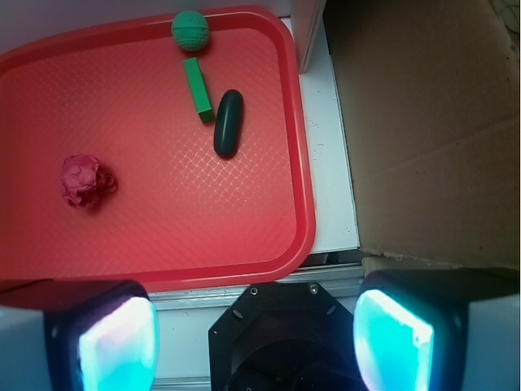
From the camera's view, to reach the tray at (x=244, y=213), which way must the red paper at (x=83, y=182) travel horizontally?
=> right
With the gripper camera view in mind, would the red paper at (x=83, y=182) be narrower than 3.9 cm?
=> No
